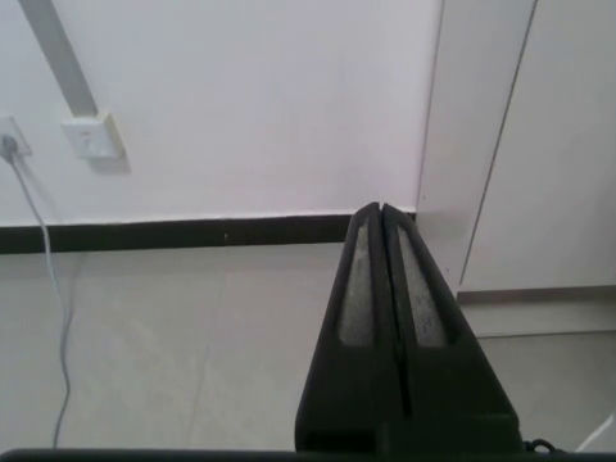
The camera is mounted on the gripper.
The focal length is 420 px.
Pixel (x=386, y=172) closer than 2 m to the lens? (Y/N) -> Y.
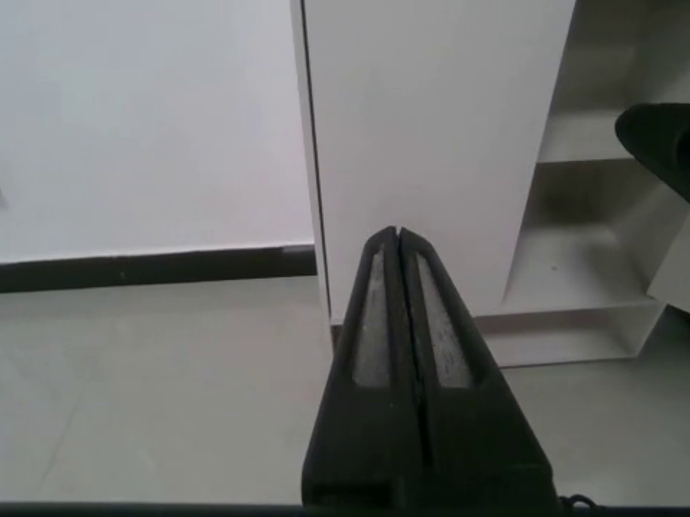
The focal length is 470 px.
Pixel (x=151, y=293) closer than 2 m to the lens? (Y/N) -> Y.
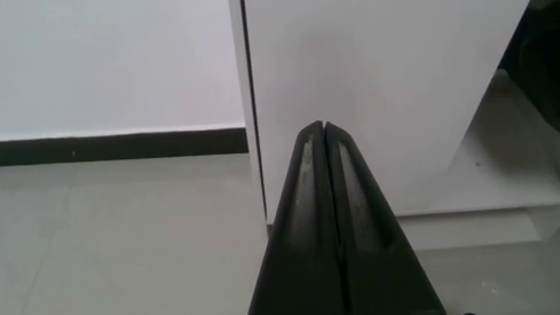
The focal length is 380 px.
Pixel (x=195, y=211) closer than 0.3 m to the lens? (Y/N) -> N.
